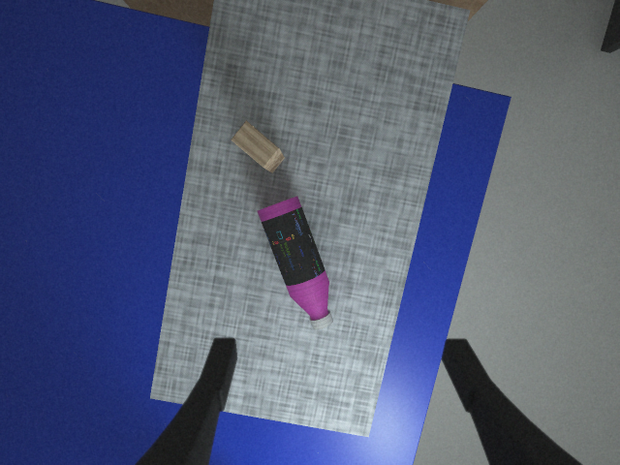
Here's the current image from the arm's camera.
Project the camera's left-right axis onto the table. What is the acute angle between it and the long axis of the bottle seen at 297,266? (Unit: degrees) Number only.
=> 70
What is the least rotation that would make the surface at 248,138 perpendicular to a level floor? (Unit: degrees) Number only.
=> 90
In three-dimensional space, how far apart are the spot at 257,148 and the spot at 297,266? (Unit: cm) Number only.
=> 15.1
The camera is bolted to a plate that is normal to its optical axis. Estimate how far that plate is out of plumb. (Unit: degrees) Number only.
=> 84
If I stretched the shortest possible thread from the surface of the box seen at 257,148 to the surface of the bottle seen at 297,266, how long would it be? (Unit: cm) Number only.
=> 4.1
